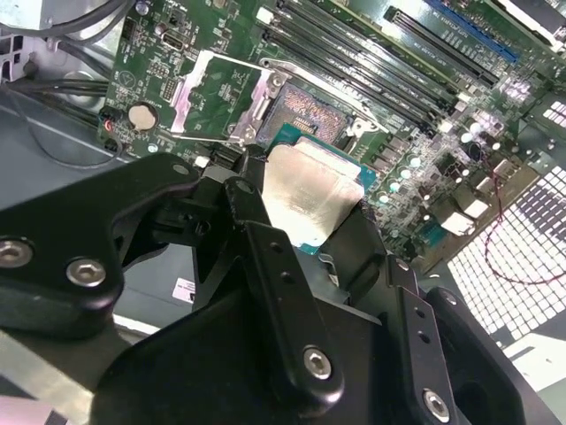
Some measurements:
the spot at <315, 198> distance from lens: 14.6 centimetres.
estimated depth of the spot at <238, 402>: 5.7 centimetres.
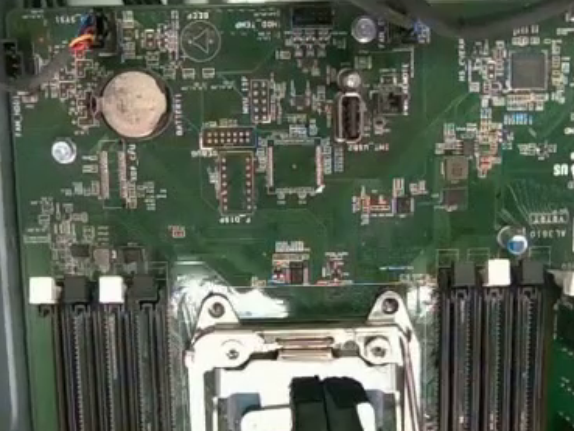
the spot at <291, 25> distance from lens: 18.7 centimetres.
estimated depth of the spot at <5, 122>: 18.9 centimetres.
